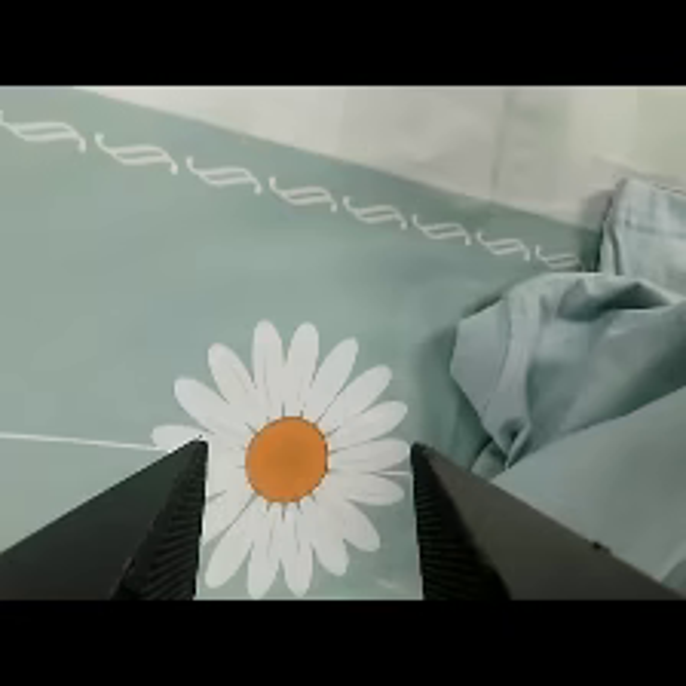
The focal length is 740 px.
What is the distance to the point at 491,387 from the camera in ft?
1.175

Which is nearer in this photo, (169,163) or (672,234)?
(169,163)

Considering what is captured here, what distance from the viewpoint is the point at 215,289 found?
0.300m

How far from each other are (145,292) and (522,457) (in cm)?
19.3

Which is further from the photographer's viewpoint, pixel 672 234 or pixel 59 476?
pixel 672 234

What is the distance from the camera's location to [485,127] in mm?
343

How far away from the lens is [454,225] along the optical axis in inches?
13.46

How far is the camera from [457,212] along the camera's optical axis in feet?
1.122

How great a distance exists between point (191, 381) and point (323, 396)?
59 millimetres

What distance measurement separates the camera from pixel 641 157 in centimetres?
38.1

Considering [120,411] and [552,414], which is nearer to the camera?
[120,411]

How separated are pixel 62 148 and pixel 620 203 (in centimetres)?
27.1

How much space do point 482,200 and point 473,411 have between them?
0.330 feet

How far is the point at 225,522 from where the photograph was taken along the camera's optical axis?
309 mm

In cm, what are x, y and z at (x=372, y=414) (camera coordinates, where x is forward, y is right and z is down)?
(33.3, 2.4, 2.7)

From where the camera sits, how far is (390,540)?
0.342 metres

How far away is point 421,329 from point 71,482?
0.540 feet

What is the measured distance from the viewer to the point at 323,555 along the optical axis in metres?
0.328

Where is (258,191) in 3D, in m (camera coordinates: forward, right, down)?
(0.304, -0.025, -0.068)

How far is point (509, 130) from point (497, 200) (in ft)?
0.111

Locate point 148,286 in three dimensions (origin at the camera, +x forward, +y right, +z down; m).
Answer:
(0.290, -0.067, -0.027)
